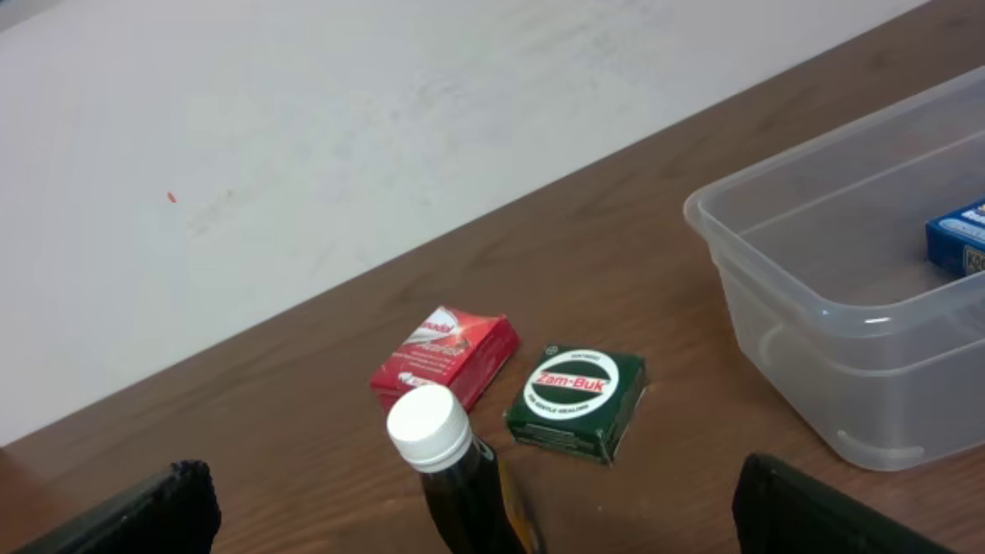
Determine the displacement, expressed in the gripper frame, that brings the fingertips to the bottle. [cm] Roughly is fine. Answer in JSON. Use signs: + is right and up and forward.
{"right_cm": 1, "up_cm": -11, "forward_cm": 9}
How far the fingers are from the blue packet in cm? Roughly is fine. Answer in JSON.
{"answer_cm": 33}
